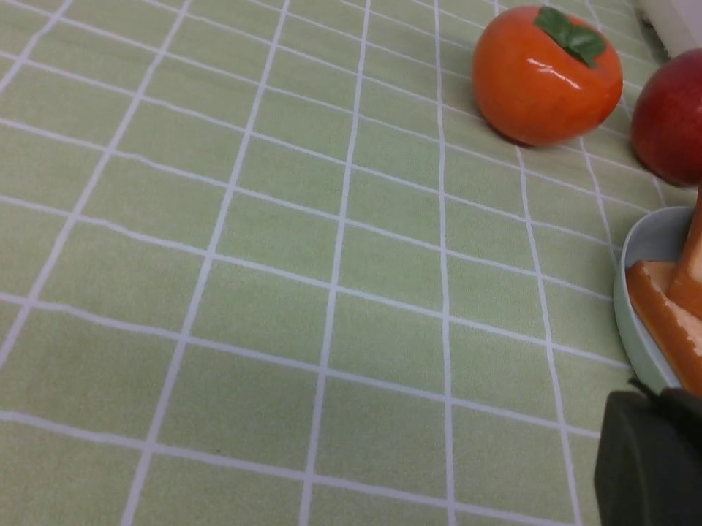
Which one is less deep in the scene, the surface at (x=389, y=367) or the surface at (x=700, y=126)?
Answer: the surface at (x=389, y=367)
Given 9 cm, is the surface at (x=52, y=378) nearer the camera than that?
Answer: no
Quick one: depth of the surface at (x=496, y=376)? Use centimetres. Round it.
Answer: 25 cm
